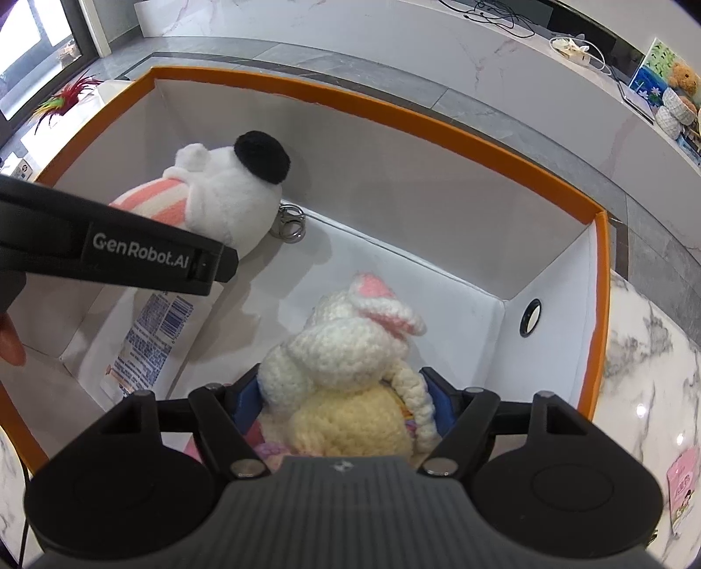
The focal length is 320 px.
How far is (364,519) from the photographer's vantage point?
4.3cm

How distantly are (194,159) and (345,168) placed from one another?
3.34 inches

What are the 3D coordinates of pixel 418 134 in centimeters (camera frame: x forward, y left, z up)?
(13.7, -3.4, 7.5)

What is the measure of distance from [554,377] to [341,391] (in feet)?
0.295

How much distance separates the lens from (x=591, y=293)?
10.8cm

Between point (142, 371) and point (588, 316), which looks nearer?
point (588, 316)

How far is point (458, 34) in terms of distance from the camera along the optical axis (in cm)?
78.3

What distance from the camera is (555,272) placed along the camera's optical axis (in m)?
0.152

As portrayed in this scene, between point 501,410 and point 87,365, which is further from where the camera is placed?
point 87,365

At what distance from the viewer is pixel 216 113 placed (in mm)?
181

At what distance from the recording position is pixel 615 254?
734 mm

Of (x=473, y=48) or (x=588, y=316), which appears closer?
(x=588, y=316)

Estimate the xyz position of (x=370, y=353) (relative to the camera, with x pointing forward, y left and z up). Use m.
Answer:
(0.102, -0.008, -0.018)

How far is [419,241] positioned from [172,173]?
15.3cm

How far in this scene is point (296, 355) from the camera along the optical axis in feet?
0.348

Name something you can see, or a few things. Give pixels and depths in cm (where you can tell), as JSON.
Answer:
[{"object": "table", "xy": [648, 358]}, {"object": "pink card", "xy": [681, 489]}, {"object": "metal key ring", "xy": [288, 223]}, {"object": "printed label", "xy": [148, 342], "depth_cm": 18.1}, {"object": "orange-rimmed white box", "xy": [394, 114], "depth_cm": 13.5}]

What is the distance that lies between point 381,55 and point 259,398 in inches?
51.62

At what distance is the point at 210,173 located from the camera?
0.150 m
